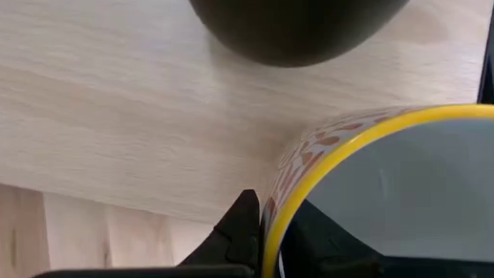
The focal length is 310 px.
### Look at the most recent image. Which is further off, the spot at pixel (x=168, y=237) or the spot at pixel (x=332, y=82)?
The spot at pixel (x=168, y=237)

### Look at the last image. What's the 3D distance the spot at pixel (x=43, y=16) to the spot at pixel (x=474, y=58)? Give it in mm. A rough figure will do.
About 255 mm

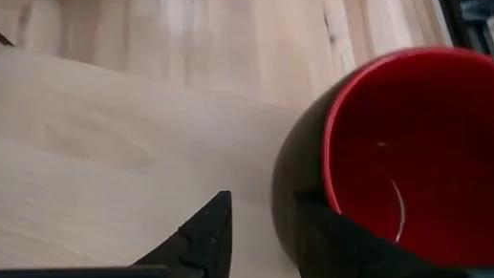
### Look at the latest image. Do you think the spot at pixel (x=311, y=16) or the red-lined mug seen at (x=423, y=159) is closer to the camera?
The red-lined mug seen at (x=423, y=159)

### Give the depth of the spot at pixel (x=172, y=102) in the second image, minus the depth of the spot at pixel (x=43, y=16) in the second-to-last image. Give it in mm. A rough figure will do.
45 mm

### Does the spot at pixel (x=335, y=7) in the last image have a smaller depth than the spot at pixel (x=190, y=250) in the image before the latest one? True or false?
False

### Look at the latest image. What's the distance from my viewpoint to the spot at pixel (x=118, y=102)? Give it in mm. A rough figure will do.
About 222 mm

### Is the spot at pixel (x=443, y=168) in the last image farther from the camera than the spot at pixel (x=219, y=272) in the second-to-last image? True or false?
True

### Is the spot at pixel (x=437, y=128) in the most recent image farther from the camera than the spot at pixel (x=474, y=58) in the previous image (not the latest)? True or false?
False

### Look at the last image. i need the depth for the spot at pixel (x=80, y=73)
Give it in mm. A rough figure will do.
About 231 mm

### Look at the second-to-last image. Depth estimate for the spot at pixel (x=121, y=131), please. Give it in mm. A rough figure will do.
About 176 mm

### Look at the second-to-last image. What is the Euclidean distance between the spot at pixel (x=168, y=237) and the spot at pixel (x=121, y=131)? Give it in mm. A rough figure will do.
About 86 mm

